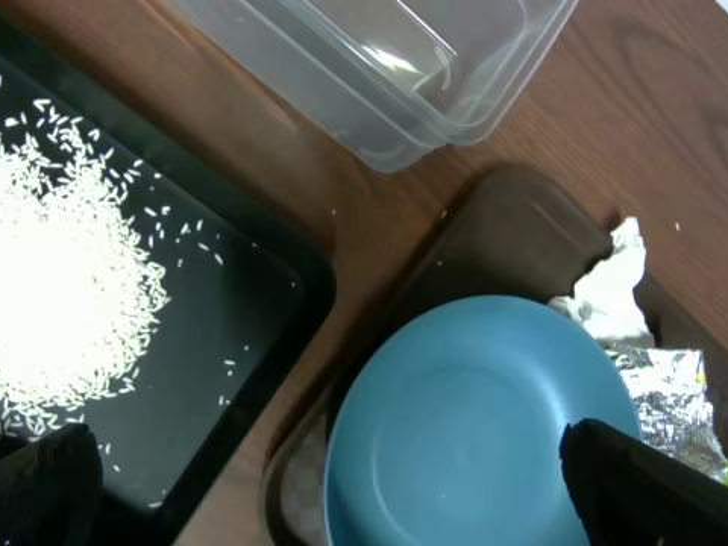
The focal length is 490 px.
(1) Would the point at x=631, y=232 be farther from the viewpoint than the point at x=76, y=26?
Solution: yes
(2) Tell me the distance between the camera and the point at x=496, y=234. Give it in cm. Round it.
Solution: 35 cm
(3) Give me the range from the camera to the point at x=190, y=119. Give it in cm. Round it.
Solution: 29 cm
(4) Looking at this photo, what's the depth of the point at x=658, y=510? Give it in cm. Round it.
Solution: 7 cm
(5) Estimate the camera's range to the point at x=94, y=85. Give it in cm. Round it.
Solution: 26 cm
